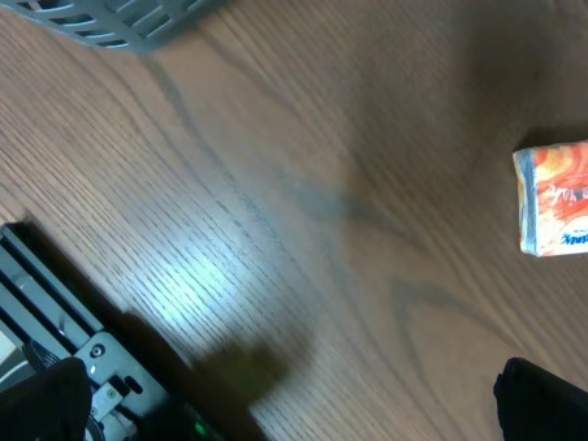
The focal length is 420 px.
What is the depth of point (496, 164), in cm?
30.3
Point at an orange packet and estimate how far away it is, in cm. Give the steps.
Pixel: (565, 195)
Endpoints: (558, 144), (569, 254)
Apparent span = sqrt((569 - 558)^2 + (254 - 144)^2) = 111 px
True span: about 7.2 cm
Distance from the camera = focal length * true span / apparent span = 420 * 7.2 / 111 = 27.2 cm
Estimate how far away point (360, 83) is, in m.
0.30
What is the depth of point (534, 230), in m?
0.28
